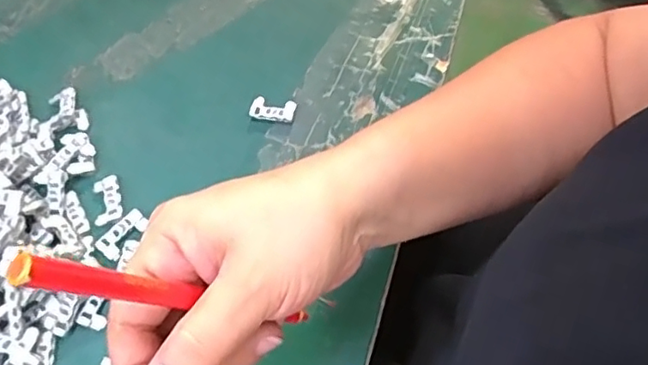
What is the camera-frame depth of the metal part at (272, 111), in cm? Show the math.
Opposite edges: (249, 108), (294, 115)
True size parallel to the image plane ≈ 3.2 cm
Size in the image = sqrt((294 - 249)^2 + (115 - 108)^2) = 46 px
Focal length ≈ 570 px
Distance from the camera = focal length * true size / size in the image = 570 * 3.2 / 46 = 39.7 cm
